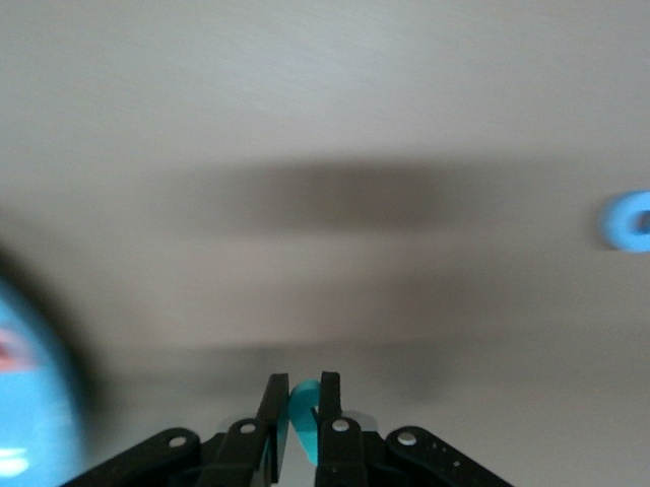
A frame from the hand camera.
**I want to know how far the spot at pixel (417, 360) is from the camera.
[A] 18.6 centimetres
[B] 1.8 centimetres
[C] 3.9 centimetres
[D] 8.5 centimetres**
[A] 18.6 centimetres

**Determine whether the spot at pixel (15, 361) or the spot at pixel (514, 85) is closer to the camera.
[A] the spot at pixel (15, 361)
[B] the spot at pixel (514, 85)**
[B] the spot at pixel (514, 85)

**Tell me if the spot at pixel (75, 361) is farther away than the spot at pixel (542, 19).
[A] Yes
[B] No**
[A] Yes

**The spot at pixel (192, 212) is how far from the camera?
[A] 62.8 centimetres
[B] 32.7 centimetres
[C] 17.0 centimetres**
[C] 17.0 centimetres

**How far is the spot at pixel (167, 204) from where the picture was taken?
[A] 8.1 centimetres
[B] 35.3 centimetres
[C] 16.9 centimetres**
[C] 16.9 centimetres

